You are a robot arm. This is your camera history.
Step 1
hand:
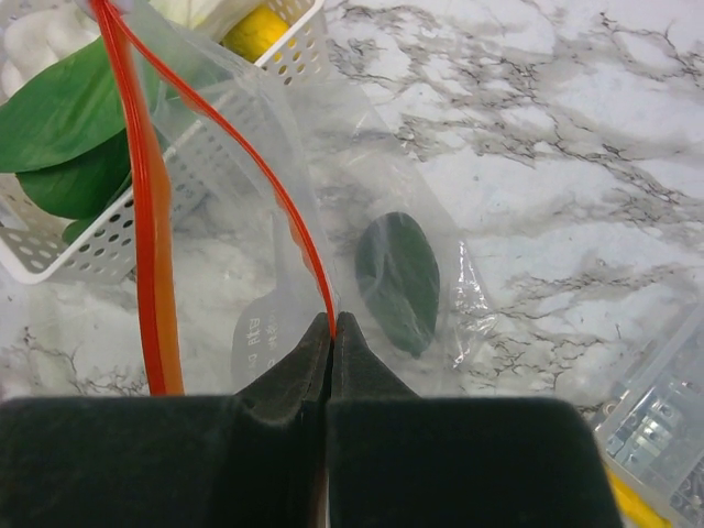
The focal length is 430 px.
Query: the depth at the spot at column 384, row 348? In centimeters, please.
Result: about 33.4 centimetres
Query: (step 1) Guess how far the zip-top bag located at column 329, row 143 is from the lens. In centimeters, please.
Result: about 37.1 centimetres
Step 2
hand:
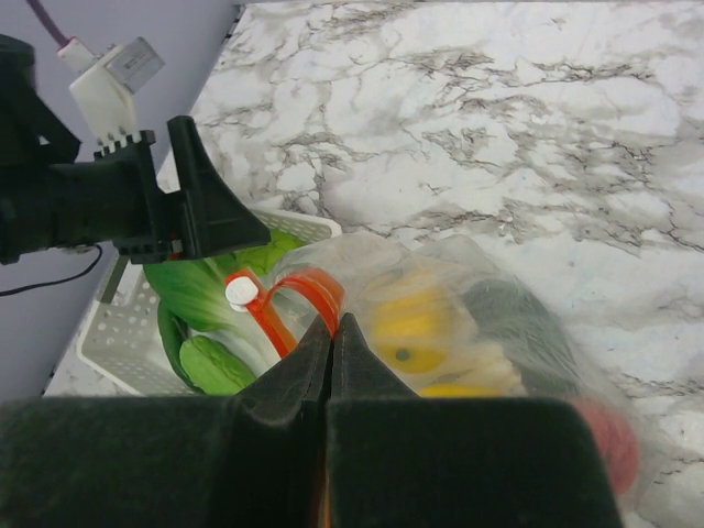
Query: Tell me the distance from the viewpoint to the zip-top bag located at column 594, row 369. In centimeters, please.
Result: about 31.7 centimetres
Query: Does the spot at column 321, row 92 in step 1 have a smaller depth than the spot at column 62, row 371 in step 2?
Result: yes
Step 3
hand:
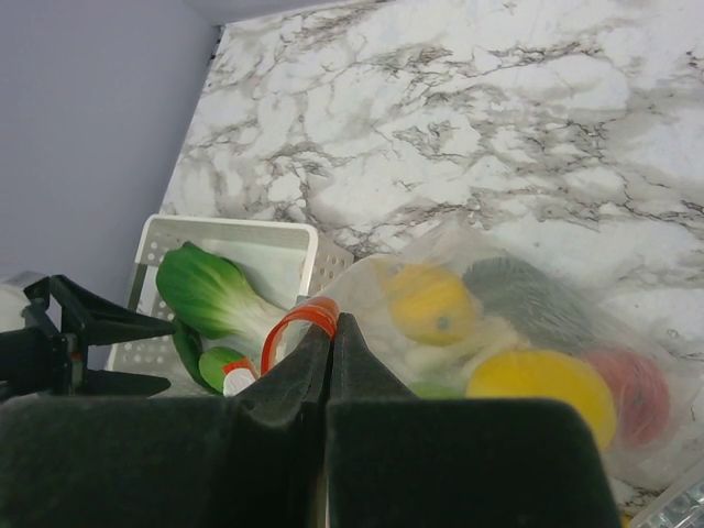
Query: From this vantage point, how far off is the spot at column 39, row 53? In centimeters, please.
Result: about 57.7 centimetres
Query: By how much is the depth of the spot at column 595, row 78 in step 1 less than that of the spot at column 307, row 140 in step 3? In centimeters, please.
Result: 19.0 centimetres
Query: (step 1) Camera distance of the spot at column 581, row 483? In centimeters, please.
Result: about 3.0 centimetres
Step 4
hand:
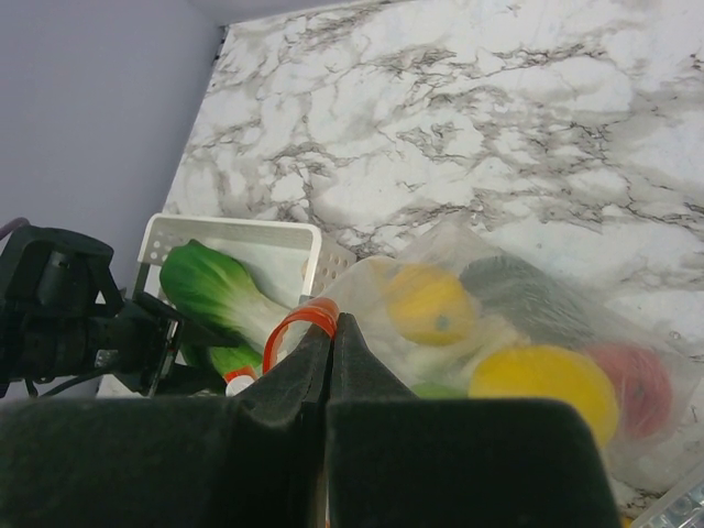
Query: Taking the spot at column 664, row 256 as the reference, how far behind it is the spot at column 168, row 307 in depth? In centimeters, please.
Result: about 14.8 centimetres
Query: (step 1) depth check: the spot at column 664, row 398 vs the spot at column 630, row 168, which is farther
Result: the spot at column 630, row 168
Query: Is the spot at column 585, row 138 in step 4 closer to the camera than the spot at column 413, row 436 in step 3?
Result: no
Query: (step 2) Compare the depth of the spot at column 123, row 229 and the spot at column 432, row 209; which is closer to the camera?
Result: the spot at column 123, row 229
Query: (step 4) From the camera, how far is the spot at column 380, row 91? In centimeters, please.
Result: about 49.9 centimetres
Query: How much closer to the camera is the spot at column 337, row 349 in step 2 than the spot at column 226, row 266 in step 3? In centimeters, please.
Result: 39.2 centimetres
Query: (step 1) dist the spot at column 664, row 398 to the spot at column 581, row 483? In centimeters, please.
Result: about 31.2 centimetres
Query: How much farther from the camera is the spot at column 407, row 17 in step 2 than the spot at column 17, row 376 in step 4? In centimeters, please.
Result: 17.4 centimetres
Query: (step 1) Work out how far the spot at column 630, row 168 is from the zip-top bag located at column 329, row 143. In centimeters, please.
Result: about 24.4 centimetres
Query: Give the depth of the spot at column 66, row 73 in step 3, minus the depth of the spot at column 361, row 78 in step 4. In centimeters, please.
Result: 8.7 centimetres
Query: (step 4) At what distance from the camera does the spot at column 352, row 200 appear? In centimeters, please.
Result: about 48.6 centimetres
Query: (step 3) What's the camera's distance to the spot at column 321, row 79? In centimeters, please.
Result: about 55.2 centimetres
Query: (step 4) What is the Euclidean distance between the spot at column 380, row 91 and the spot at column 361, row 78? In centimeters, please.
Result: about 3.8 centimetres
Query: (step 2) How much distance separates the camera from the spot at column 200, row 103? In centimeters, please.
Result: about 65.4 centimetres
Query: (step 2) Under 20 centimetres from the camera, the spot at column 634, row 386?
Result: no
